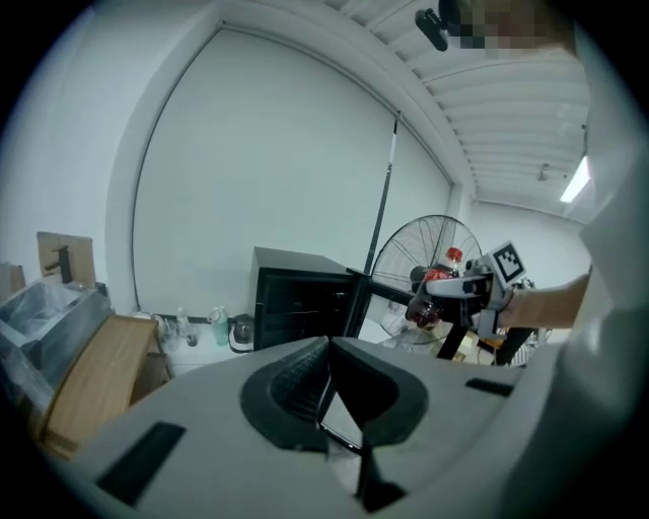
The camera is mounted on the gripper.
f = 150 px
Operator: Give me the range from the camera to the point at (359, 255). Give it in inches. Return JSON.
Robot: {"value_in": 51.6}
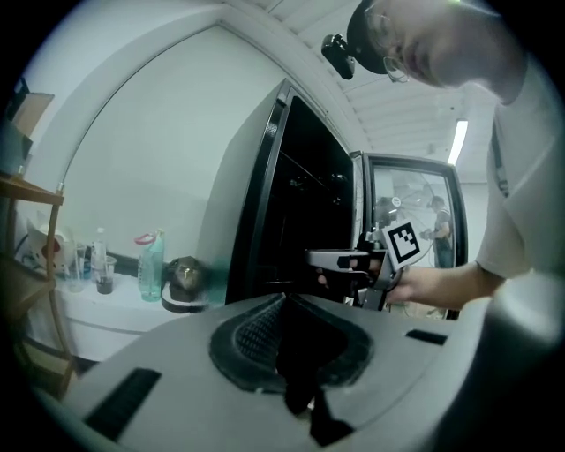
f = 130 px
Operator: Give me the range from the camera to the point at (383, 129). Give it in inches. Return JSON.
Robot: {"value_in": 68.8}
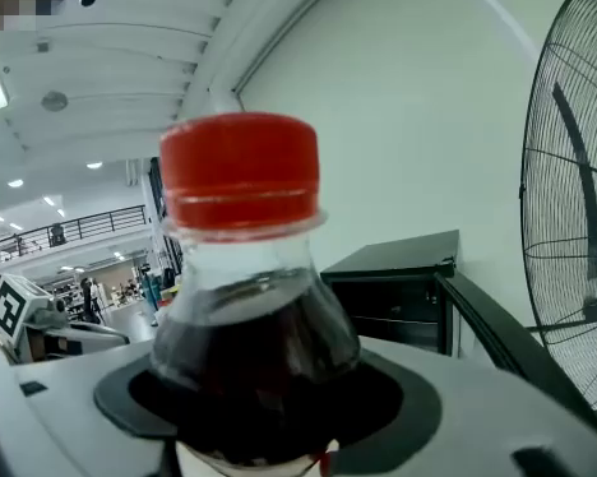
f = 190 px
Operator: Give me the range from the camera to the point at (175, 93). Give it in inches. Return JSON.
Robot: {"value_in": 57.7}
